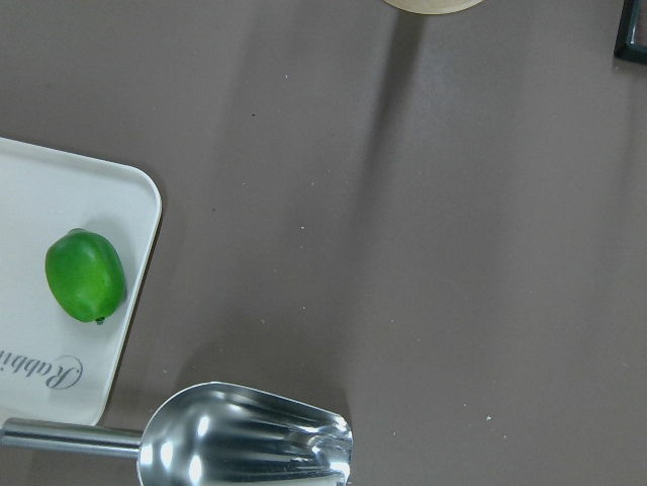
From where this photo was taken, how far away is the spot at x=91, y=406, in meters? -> ~0.36 m.
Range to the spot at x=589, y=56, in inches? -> ~15 in.
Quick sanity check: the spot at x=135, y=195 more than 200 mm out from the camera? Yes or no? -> Yes.
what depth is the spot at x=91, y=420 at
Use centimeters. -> ~36 cm.
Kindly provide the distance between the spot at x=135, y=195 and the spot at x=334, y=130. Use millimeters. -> ~173 mm.
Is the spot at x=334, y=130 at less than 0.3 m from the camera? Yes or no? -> No.
